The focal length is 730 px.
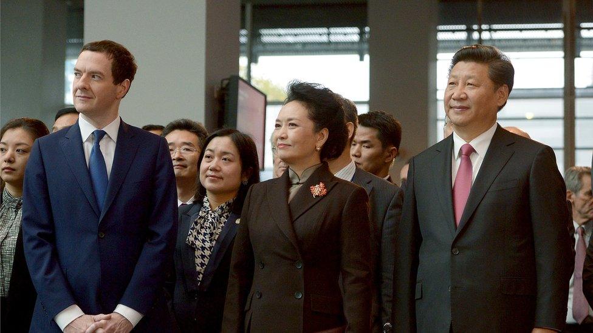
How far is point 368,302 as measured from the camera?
8.00ft

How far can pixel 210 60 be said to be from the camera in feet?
19.3

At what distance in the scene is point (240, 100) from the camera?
6.24 metres

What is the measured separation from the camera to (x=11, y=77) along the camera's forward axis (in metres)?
11.2

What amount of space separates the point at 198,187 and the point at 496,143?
1.38 metres

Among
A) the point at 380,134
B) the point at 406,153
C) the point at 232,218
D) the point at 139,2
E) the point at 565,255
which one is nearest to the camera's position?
the point at 565,255

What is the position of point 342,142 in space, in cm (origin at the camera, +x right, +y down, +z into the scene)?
(17, -9, 274)

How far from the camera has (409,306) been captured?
254 centimetres

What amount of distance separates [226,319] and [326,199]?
1.78ft

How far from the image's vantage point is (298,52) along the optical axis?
38.9ft

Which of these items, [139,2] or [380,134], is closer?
[380,134]

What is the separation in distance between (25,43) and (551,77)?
26.4ft

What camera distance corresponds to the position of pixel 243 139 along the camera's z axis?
10.9 ft

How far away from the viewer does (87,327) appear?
2383 millimetres

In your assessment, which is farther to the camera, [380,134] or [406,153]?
[406,153]

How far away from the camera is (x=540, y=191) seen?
7.78 ft

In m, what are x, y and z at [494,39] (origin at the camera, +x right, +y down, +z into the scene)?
(3.09, -1.98, 11.33)

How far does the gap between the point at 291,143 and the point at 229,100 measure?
341cm

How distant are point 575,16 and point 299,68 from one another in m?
4.32

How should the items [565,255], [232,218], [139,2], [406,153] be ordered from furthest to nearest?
[406,153] > [139,2] > [232,218] > [565,255]

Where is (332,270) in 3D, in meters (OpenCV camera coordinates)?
(0.12, 0.36, 2.50)

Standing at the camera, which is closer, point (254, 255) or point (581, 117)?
point (254, 255)

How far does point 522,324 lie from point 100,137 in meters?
1.58
